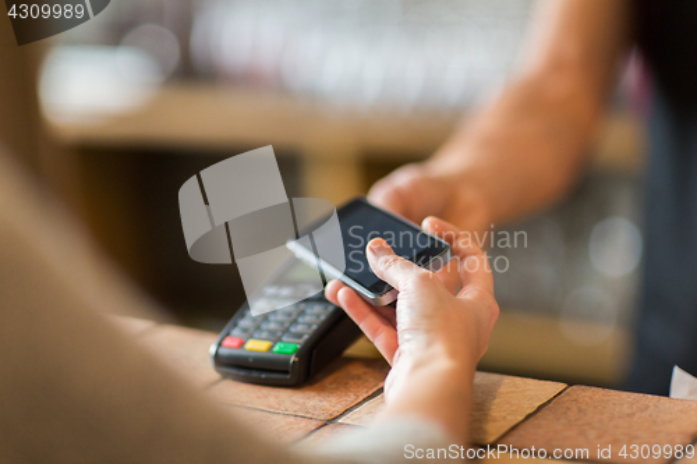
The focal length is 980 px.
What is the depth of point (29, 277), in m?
0.44
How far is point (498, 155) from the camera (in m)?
1.05
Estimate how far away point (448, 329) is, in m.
0.57
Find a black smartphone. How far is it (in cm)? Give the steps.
Pixel: (361, 234)
Opposite edges: (287, 245), (449, 248)
Span in the image = √((449 − 287)² + (248 − 245)²) = 162 px
Physical span ≈ 11.5 cm
Depth = focal length × physical span ÷ span in the image = 980 × 11.5 ÷ 162 = 69.6 cm
